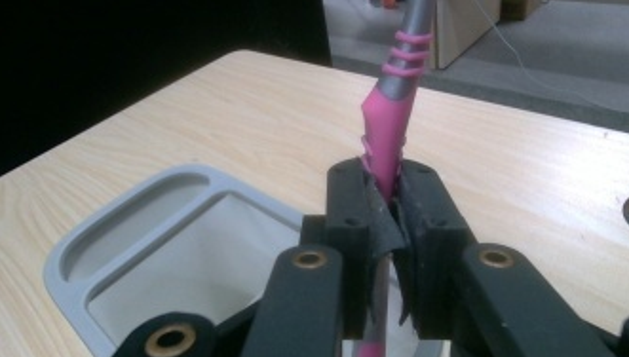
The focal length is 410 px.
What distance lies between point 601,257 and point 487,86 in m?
1.407

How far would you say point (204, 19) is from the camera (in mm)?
1093

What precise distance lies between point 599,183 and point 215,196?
26.5 centimetres

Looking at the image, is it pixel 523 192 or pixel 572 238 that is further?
pixel 523 192

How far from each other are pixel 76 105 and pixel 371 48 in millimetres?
1379

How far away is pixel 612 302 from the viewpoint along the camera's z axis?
0.218 m

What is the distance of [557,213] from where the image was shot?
270mm

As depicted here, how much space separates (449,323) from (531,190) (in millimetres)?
253

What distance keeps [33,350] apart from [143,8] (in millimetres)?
874

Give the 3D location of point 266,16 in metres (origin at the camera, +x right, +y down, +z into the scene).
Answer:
(-0.144, -0.500, 1.263)

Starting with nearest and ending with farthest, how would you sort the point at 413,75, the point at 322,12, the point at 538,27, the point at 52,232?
the point at 413,75 → the point at 52,232 → the point at 322,12 → the point at 538,27

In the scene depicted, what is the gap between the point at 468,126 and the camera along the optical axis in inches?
14.23

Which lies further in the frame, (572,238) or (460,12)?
(460,12)

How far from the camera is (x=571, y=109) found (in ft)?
4.278

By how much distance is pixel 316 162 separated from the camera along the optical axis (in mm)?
367

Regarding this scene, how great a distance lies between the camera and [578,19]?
175.7 centimetres

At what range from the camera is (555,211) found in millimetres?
271

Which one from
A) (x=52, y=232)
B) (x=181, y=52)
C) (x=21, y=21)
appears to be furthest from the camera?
(x=181, y=52)

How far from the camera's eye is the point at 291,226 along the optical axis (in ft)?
0.529

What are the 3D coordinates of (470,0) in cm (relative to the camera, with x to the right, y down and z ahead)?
(61.6, -70.2, 156.9)

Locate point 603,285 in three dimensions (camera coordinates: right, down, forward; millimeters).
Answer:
(164, 61, 226)

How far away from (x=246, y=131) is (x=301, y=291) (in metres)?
0.380

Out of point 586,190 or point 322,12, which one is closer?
point 586,190
